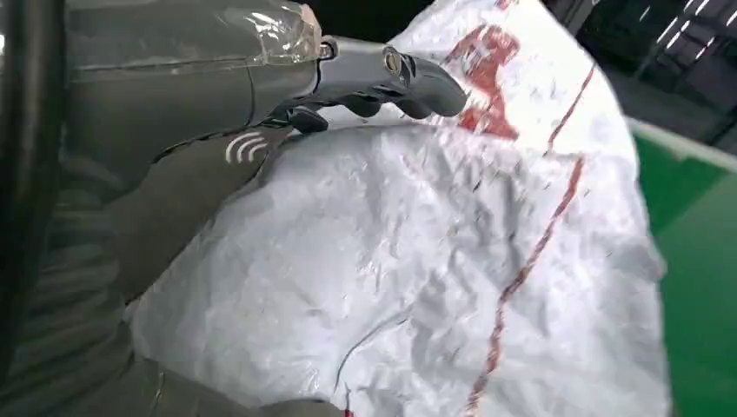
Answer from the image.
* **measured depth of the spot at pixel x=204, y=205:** 17.7 cm
